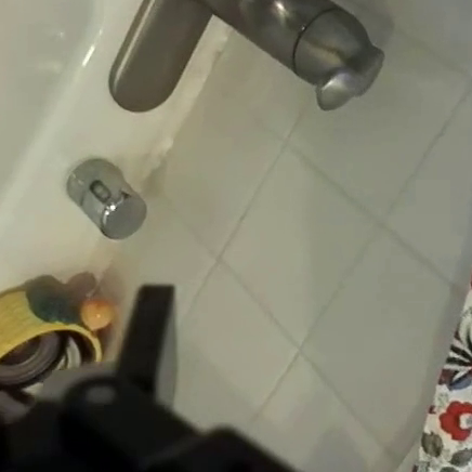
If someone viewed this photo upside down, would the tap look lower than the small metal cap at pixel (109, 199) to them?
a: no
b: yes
b
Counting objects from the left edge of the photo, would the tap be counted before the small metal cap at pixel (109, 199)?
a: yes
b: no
b
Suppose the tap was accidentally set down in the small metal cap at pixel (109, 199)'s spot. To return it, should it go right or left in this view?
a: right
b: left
a
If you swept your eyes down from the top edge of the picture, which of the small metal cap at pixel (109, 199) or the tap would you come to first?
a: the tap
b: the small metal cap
a
